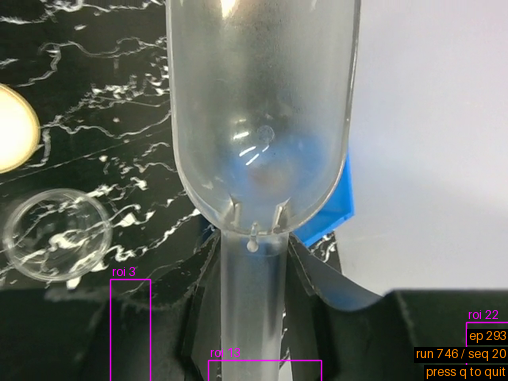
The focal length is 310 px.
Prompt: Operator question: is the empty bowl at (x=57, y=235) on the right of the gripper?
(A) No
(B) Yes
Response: (A) No

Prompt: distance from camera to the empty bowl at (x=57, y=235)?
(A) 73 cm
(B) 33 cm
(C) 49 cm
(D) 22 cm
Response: (B) 33 cm

